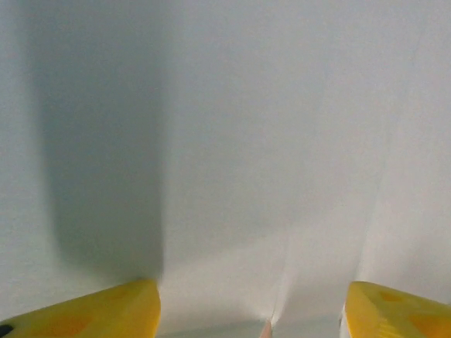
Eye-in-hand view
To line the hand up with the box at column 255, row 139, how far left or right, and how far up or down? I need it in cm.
The offset is 0.1 cm right and 4.0 cm up.
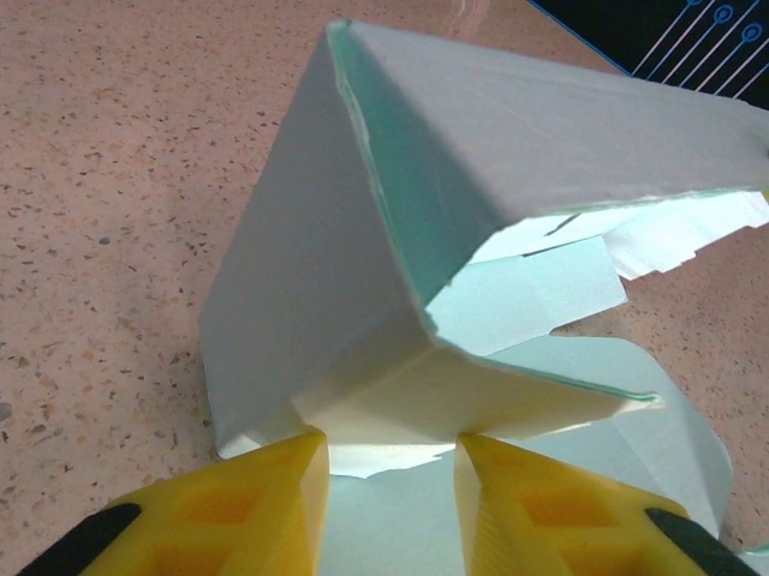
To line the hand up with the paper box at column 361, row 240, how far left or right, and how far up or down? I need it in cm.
The offset is 0.4 cm left and 5.0 cm up.
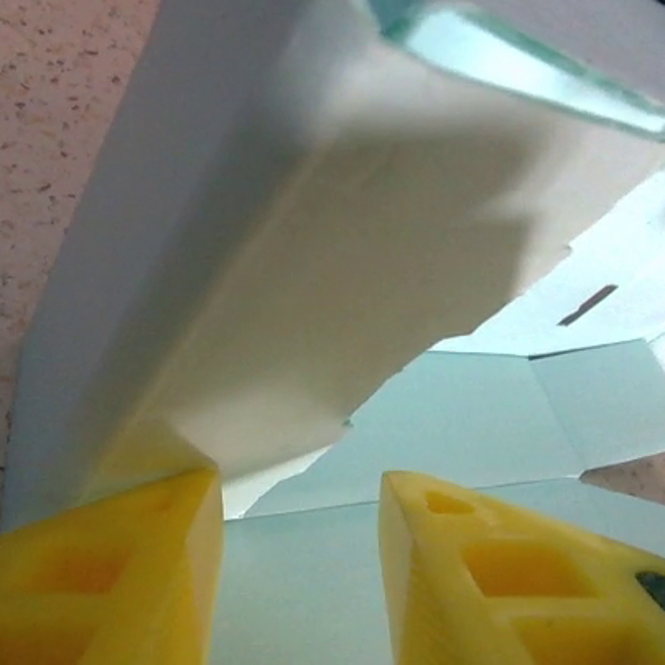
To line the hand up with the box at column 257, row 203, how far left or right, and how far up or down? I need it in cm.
The offset is 0.4 cm left and 5.3 cm up.
